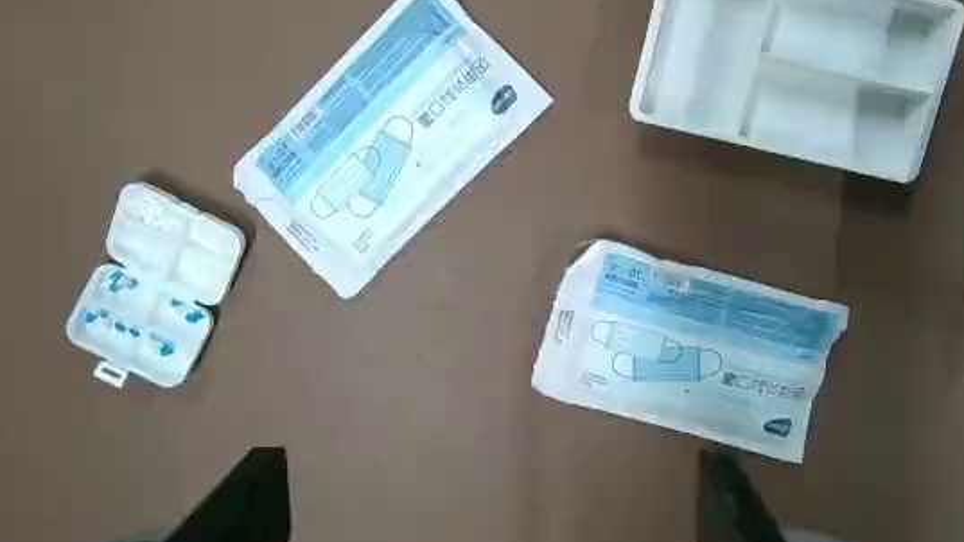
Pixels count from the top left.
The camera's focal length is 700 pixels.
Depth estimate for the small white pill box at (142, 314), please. Depth: 60.1 cm.
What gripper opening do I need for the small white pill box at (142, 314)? Best guess: 10.8 cm.
